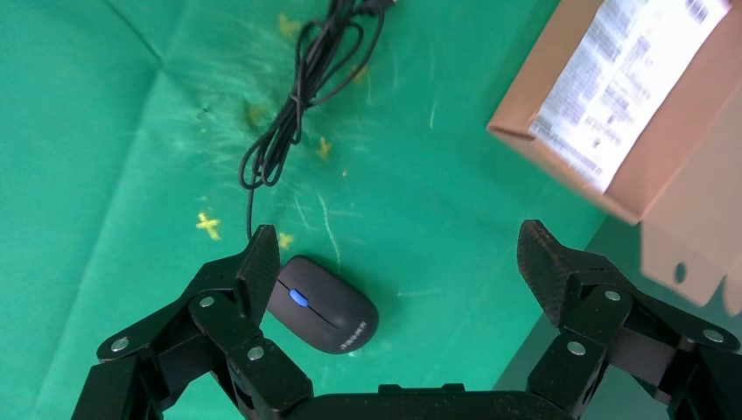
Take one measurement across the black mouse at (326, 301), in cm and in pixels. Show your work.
True size ~ 6.2 cm
Opposite edges: (301, 338), (342, 279)
Apparent size = sqrt((342 - 301)**2 + (338 - 279)**2) = 72 px
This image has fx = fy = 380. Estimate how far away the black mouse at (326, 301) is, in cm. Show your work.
Depth = focal length * true size / apparent size = 380 * 6.2 / 72 = 32.7 cm
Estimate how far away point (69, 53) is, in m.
0.21
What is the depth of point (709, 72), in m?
0.37
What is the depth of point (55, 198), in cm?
23.6
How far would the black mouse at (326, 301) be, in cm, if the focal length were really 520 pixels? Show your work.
Depth = focal length * true size / apparent size = 520 * 6.2 / 72 = 44.8 cm
